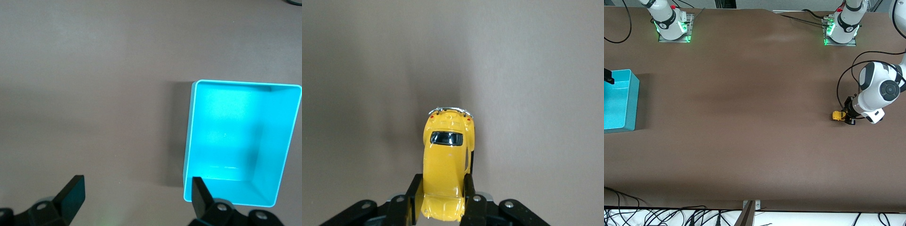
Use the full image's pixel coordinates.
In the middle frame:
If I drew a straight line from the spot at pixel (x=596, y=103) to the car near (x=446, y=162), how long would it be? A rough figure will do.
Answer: It comes to 18 centimeters.
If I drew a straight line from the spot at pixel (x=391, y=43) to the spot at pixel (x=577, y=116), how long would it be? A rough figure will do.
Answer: It comes to 23 centimeters.
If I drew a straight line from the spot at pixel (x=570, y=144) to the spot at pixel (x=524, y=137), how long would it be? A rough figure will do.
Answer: It comes to 5 centimeters.
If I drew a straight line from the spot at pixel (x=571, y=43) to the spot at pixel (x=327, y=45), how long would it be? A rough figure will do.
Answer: It comes to 27 centimeters.
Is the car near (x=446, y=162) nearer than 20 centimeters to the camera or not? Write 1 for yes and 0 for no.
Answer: 1
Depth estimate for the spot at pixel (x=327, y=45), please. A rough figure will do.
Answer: It's 21 centimeters away.
